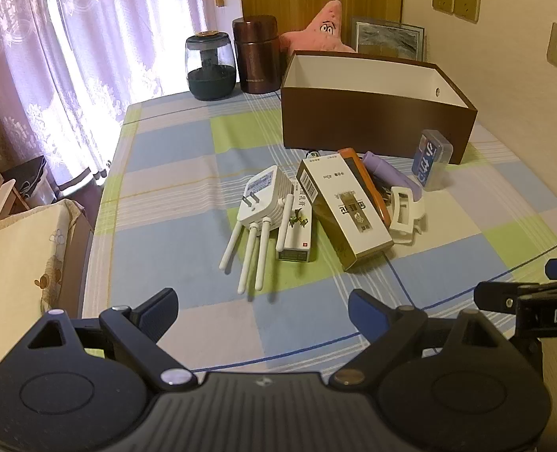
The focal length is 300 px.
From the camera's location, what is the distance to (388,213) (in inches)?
14.30

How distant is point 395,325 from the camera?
0.279 ft

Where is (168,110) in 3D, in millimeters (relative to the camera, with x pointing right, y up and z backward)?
(-264, 281, -645)

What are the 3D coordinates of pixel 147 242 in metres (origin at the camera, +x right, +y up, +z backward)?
(-0.178, -0.023, -0.374)

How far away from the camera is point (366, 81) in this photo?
612 millimetres

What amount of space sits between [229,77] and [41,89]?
1.344 m

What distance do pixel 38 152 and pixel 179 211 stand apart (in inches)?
67.39

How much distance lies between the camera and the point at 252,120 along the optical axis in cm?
58.8

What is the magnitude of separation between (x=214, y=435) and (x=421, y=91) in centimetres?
75.2

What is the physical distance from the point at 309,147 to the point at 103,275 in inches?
15.31

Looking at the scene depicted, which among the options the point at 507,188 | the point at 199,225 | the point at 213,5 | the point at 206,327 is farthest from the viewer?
the point at 213,5

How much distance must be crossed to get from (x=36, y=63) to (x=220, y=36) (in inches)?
51.38

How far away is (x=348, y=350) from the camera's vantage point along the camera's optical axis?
275 millimetres

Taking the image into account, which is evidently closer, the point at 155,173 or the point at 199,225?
the point at 199,225

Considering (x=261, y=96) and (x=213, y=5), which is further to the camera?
(x=213, y=5)

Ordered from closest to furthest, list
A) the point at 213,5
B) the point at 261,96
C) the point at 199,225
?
1. the point at 199,225
2. the point at 261,96
3. the point at 213,5

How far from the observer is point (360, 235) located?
32.1 cm

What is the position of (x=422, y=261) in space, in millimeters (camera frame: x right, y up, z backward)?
(183, -45, -342)

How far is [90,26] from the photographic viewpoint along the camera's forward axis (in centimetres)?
101.7

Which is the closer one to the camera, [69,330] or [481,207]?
[69,330]

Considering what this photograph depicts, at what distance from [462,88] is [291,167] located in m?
0.549

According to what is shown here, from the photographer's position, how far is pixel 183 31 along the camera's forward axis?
1254 mm

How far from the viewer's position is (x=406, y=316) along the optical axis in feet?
0.298
